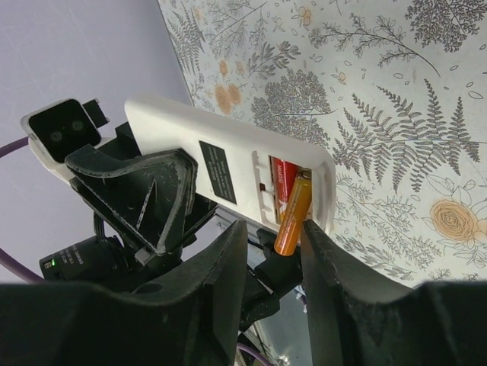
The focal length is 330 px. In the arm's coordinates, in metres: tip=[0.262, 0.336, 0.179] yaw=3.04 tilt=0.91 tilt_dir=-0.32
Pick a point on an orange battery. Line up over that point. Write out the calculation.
Orange battery: at (297, 207)
Spot straight below the gripper: (465, 112)
Offset right in the picture: about 0.004 m
Offset up in the picture: about 0.008 m (measured in the arm's xy plane; from this camera angle, the point appears below the landing spot)
Picture right, in the arm's axes = (cos(yaw), sin(yaw)) = (cos(3.04), sin(3.04)) = (-0.995, 0.101)
Picture up, in the arm's axes = (-sin(yaw), cos(yaw)) = (-0.101, -0.995)
Move = offset right * picture right + offset up * picture up = 0.004 * (-0.995, 0.101) + 0.008 * (-0.101, -0.995) = (-0.005, -0.008) m
New position = tip + move = (0.262, 0.336) + (-0.005, -0.008) = (0.257, 0.328) m
Distance to move = sqrt((-0.005)^2 + (-0.008)^2) = 0.009 m
Lined up before the move (within 0.02 m)? 0.009 < 0.02, so yes
